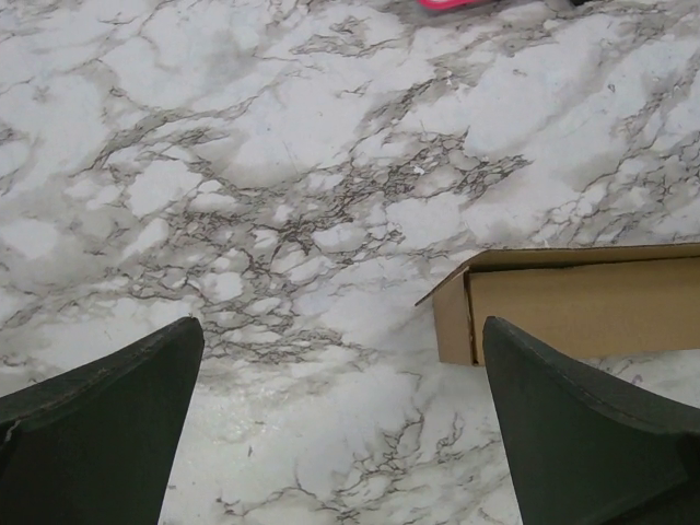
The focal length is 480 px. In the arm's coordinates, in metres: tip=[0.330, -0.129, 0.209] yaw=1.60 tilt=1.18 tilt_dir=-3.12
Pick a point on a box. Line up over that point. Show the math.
Box: pixel (657, 298)
Where the gripper would land: (348, 377)
Error right in the image ≈ 0.170 m
Error up in the image ≈ 0.034 m
Image right, in the arm's axes = (cos(yaw), sin(yaw)) = (cos(1.60), sin(1.60)) = (-0.029, 1.000)
Image up, in the arm's axes = (-sin(yaw), cos(yaw)) = (-1.000, -0.029)
Move = error right × image right + error up × image up = 0.170 × (-0.029, 1.000) + 0.034 × (-1.000, -0.029) = (-0.039, 0.169) m
New position = tip + move = (0.330, -0.129) + (-0.039, 0.169) = (0.291, 0.040) m
Length of the move = √((-0.039)² + 0.169²) = 0.173 m
Already lined up (within 0.02 m)? 0.173 ≥ 0.02, so no
